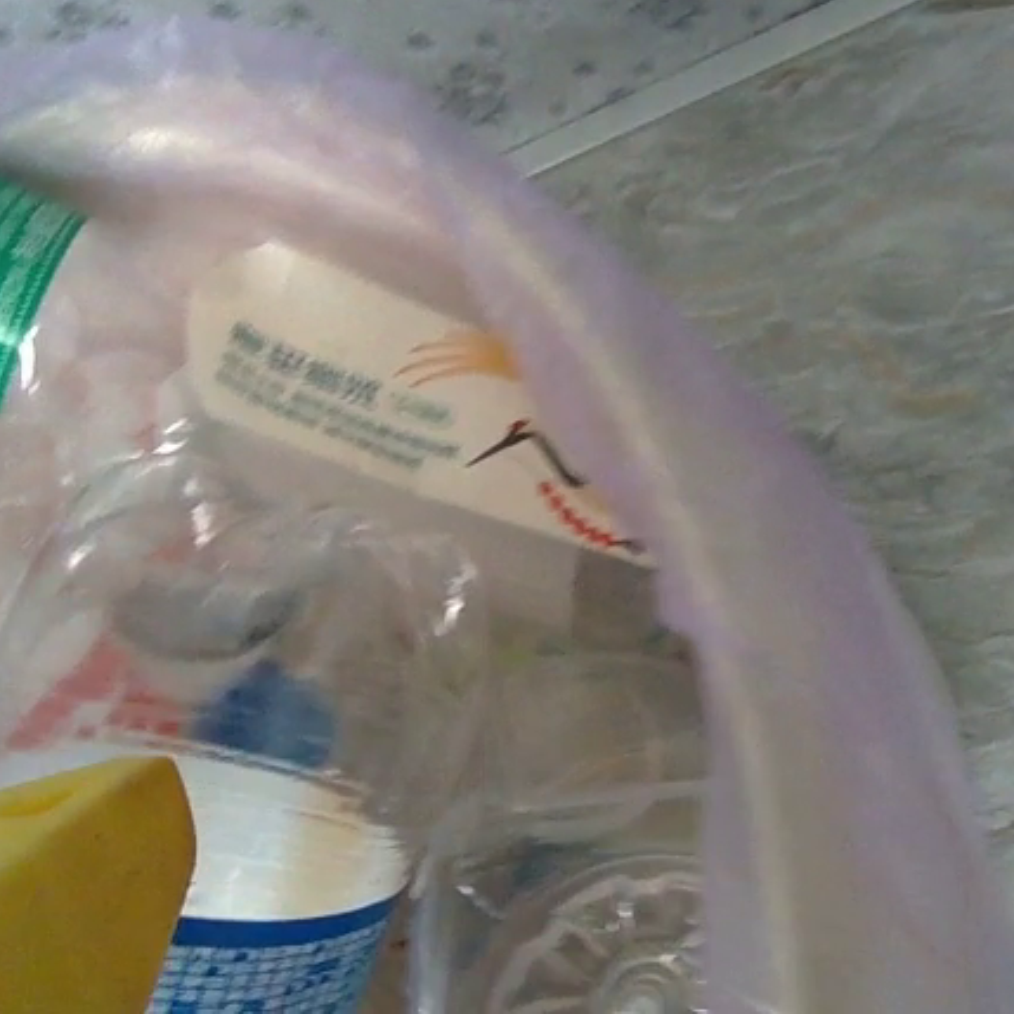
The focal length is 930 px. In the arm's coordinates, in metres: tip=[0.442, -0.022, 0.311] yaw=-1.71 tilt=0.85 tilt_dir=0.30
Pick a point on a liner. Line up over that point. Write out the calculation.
Liner: at (681, 566)
Where the gripper would land: (972, 747)
Gap right in the image ≈ 0.009 m (as if seen from straight overhead; perspective puts the point's pixel left of the landing spot)
Gap up in the image ≈ 0.021 m
Image right, in the arm's axes = (cos(yaw), sin(yaw)) = (cos(-1.71), sin(-1.71)) = (-0.139, -0.990)
Image up, in the arm's axes = (-sin(yaw), cos(yaw)) = (0.990, -0.139)
Move = gap right × image right + gap up × image up = 0.009 × (-0.139, -0.990) + 0.021 × (0.990, -0.139) = (0.020, -0.012) m
Goal = tip + move = (0.442, -0.022) + (0.020, -0.012) = (0.462, -0.034) m
Distance to move = √(0.020² + (-0.012)²) = 0.023 m
Lined up before the move (within 0.02 m)? 0.023 ≥ 0.02, so no
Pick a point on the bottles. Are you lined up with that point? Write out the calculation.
Bottles: at (374, 386)
Where the gripper would land: (972, 747)
Gap right in the image ≈ -0.075 m
Gap up in the image ≈ 0.073 m
Image right, in the arm's axes = (cos(yaw), sin(yaw)) = (cos(-1.71), sin(-1.71)) = (-0.139, -0.990)
Image up, in the arm's axes = (-sin(yaw), cos(yaw)) = (0.990, -0.139)
Move = gap right × image right + gap up × image up = -0.075 × (-0.139, -0.990) + 0.073 × (0.990, -0.139) = (0.083, 0.064) m
Goal = tip + move = (0.442, -0.022) + (0.083, 0.064) = (0.525, 0.042) m
Distance to move = √(0.083² + 0.064²) = 0.105 m
Lined up (within 0.02 m)? 0.105 ≥ 0.02, so no
